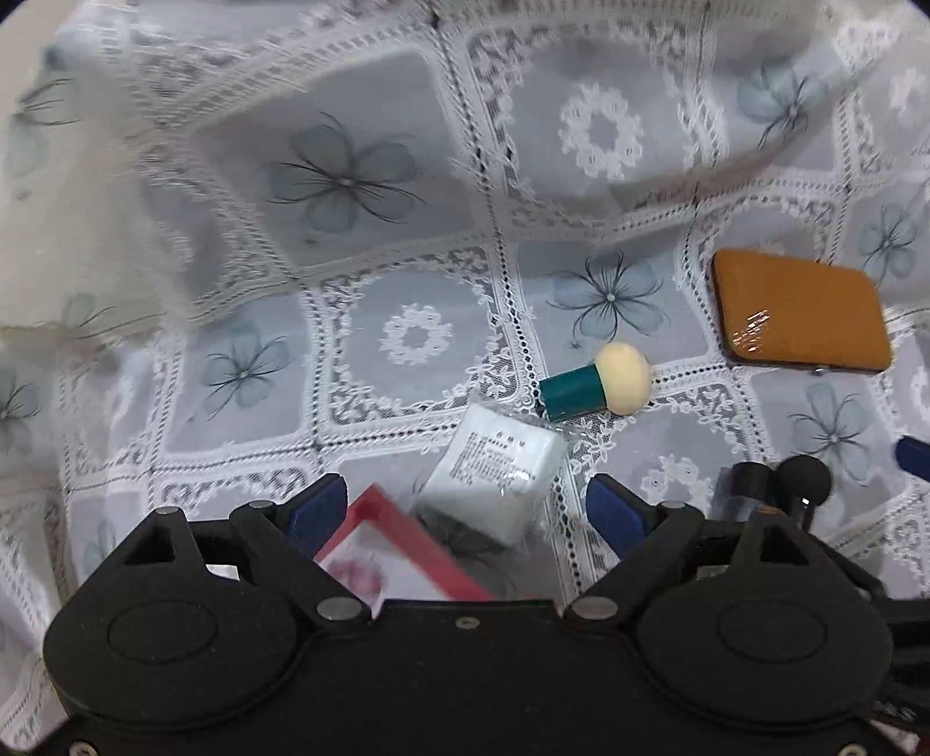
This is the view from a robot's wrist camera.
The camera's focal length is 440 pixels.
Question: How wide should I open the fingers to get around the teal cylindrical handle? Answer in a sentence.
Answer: Side to side, the width of the teal cylindrical handle is about 3.0 centimetres.

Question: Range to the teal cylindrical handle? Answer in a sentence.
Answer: The distance between the camera and the teal cylindrical handle comes out to 20.5 centimetres.

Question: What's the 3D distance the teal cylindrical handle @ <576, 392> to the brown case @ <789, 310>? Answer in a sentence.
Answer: Between the teal cylindrical handle @ <576, 392> and the brown case @ <789, 310>, the distance is 15.6 centimetres.

